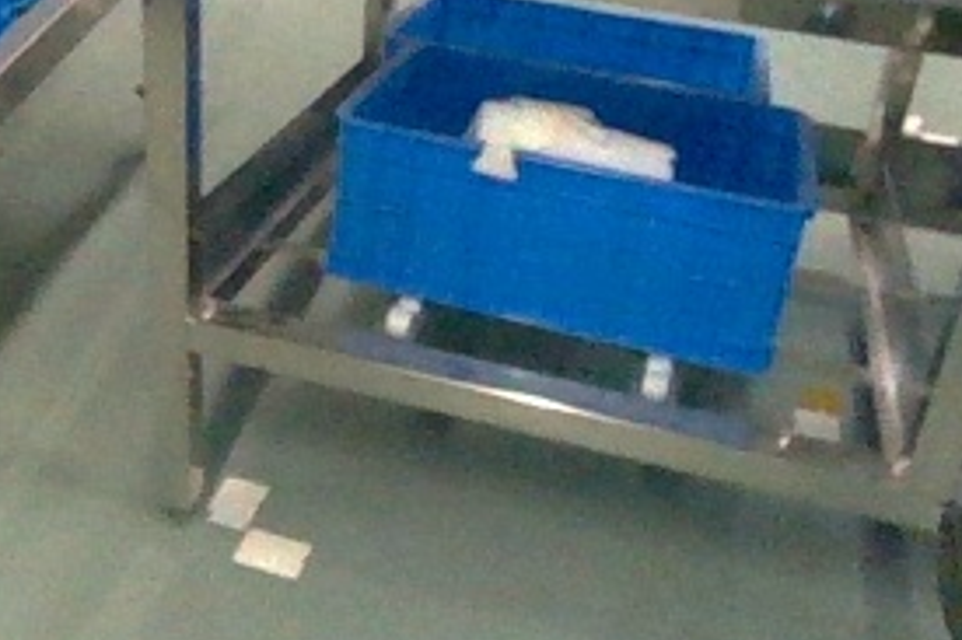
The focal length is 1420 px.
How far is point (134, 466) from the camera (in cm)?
153.3
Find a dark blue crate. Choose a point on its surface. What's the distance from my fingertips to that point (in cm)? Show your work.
Where the fingertips would meet: at (401, 489), depth ~ 10.0 cm
Dark blue crate: at (627, 260), depth ~ 126.2 cm
Ahead = object depth - fingertip depth = 126.2 - 10.0 = 116.2 cm
Right of the fingertips ~ 30.2 cm
Down from the fingertips ~ 5.9 cm
Distance = sqrt(ahead**2 + right**2 + down**2) = sqrt(116.2**2 + 30.2**2 + 5.9**2) = 120.2 cm
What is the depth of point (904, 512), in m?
1.151
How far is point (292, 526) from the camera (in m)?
1.465
